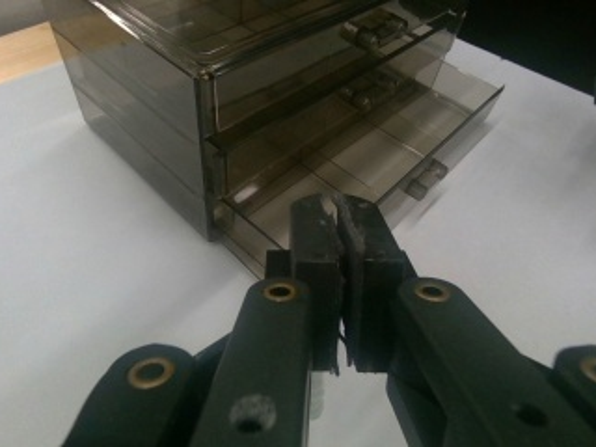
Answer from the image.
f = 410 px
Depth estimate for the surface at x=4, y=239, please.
21.1 cm

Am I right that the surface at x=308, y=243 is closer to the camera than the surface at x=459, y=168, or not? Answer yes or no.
yes

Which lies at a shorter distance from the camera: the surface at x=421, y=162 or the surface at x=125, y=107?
the surface at x=125, y=107

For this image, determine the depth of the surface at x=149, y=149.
20.9 cm

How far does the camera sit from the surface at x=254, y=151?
19.2 cm

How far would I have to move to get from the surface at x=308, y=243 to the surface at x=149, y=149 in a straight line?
15.2 cm

